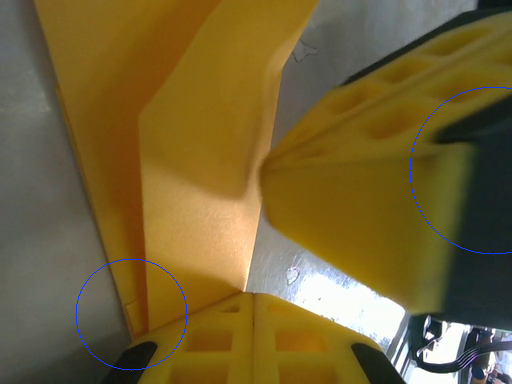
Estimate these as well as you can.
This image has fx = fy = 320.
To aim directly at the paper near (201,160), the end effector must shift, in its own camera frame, up.
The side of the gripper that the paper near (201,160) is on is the left.
